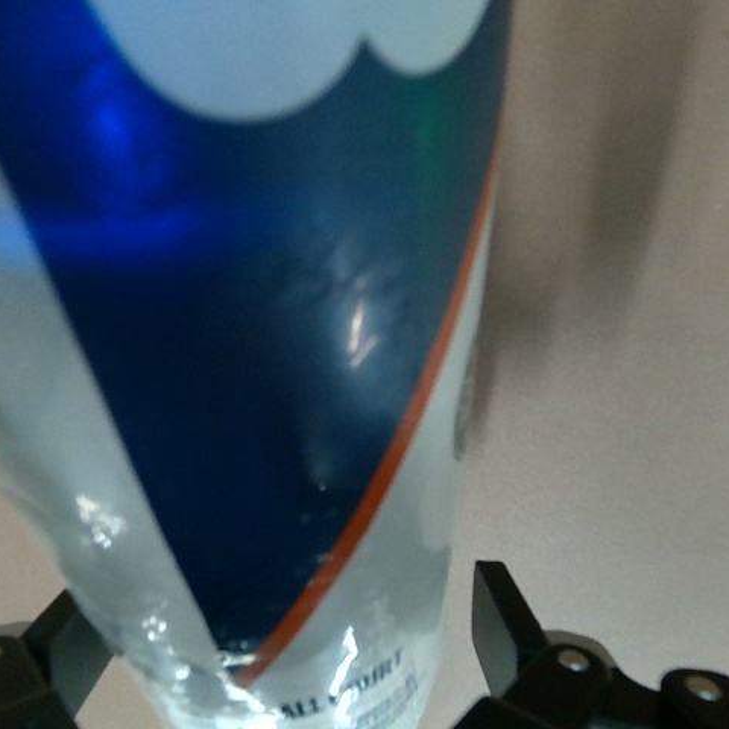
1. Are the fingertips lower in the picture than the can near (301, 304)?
yes
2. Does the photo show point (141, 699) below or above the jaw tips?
below
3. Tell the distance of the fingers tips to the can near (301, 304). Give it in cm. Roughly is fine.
10 cm
